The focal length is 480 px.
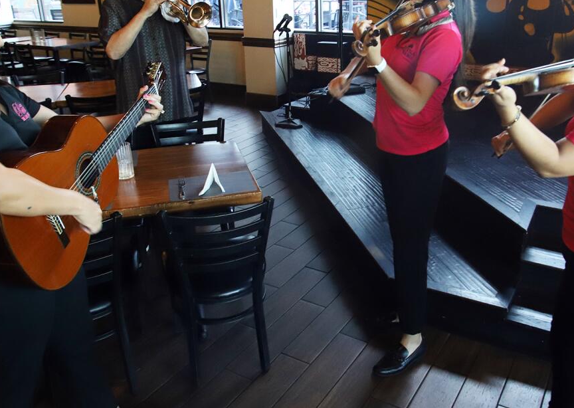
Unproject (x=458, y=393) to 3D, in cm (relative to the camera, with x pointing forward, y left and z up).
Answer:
(194, -70, -77)

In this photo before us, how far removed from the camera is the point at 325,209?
141 inches

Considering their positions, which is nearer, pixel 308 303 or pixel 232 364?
pixel 232 364

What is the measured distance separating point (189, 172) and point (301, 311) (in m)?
0.92

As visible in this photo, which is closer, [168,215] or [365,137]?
[168,215]

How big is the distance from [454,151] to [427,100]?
6.47 feet

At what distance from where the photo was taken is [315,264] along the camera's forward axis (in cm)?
296

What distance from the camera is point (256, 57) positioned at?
662 cm

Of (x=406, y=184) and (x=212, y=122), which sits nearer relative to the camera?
(x=406, y=184)

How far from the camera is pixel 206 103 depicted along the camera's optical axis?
7.22 m

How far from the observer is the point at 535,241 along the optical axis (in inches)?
96.1

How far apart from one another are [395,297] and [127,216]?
1.34 meters

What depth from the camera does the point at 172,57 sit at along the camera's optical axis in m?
2.60

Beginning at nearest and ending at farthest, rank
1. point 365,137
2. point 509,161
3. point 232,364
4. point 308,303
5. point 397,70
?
1. point 397,70
2. point 232,364
3. point 308,303
4. point 509,161
5. point 365,137

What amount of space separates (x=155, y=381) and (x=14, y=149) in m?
1.22

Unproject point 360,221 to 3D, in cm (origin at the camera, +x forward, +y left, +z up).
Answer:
(306, -47, -11)

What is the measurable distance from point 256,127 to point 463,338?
415 cm

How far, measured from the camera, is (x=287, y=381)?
2067 mm

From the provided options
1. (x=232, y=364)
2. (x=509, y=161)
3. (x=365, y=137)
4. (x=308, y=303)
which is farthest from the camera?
(x=365, y=137)

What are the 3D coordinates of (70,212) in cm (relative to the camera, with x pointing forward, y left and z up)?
(120, 52, -2)

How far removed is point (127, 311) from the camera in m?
2.38

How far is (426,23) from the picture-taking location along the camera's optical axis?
1613 mm

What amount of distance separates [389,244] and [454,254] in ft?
1.19
